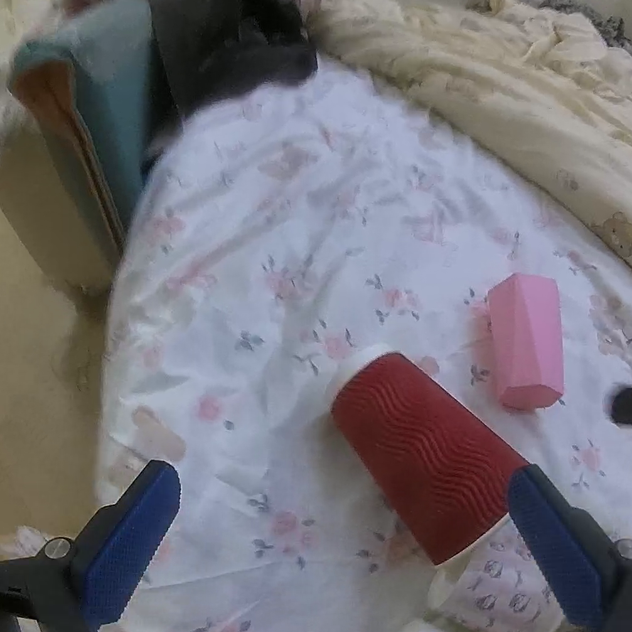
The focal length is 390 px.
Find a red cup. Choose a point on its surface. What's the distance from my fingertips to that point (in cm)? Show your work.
Where the fingertips would meet: pixel (341, 455), depth ≈ 13.1 cm
Red cup: pixel (439, 466), depth ≈ 19.2 cm
Ahead = object depth − fingertip depth = 19.2 − 13.1 = 6.1 cm
Right of the fingertips ≈ 5.1 cm
Down from the fingertips ≈ 2.3 cm
Total distance = √(ahead² + right² + down²) = √(6.1² + 5.1² + 2.3²) = 8.3 cm
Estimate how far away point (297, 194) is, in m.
0.360
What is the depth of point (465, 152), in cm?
44.8
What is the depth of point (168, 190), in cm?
32.8
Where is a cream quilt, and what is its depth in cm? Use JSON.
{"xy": [610, 149], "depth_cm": 36.9}
